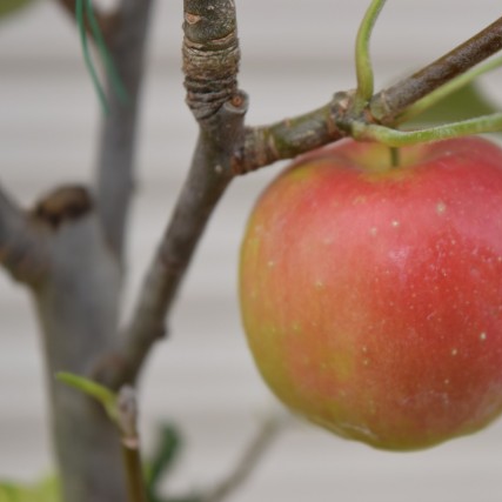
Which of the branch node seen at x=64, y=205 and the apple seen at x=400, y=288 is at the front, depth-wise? the apple
